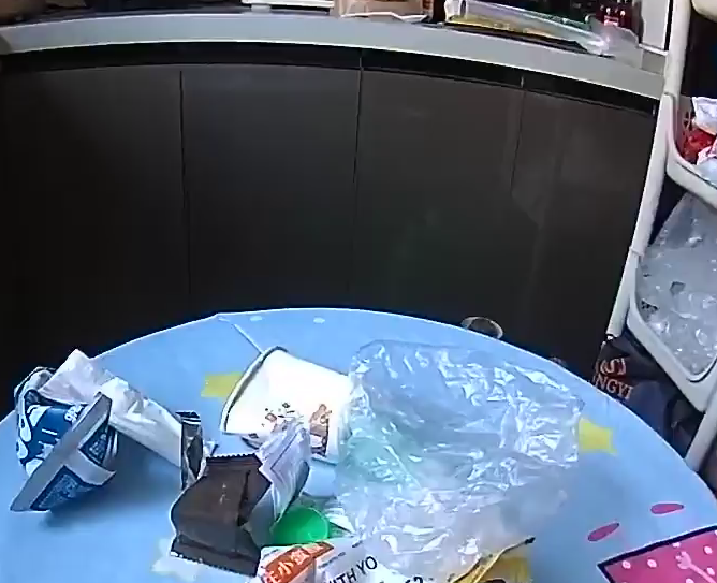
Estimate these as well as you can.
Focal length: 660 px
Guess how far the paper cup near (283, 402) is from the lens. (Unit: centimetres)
approx. 42.0 cm

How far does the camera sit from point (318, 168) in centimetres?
approx. 114.7 cm

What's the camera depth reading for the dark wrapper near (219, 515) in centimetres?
approx. 32.6 cm

